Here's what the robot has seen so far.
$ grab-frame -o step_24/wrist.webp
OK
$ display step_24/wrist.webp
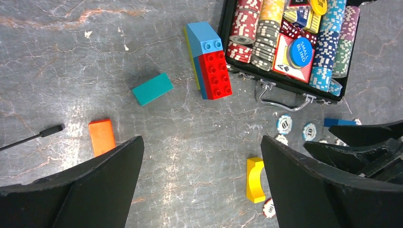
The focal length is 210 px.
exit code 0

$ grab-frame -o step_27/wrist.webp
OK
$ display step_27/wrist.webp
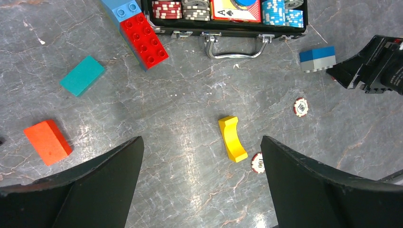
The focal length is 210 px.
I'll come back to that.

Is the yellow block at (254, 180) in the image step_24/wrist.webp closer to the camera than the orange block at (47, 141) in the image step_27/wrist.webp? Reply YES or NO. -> NO.
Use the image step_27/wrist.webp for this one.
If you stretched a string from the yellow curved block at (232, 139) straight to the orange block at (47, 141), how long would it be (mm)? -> About 266 mm.
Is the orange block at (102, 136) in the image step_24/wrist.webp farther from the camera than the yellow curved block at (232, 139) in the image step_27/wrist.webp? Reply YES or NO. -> NO.
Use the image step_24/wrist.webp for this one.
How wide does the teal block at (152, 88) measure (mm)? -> About 25 mm.
